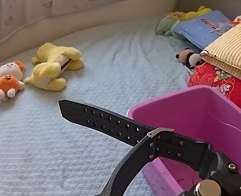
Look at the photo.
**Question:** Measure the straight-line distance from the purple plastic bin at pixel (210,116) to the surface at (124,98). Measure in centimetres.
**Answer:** about 32.8cm

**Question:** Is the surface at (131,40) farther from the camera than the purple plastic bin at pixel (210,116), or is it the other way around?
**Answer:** the surface at (131,40)

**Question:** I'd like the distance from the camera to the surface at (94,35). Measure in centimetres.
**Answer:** about 118.1cm

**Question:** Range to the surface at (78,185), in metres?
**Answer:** about 0.487m

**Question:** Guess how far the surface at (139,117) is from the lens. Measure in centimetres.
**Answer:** about 43.9cm

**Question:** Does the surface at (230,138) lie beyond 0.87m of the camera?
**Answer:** no

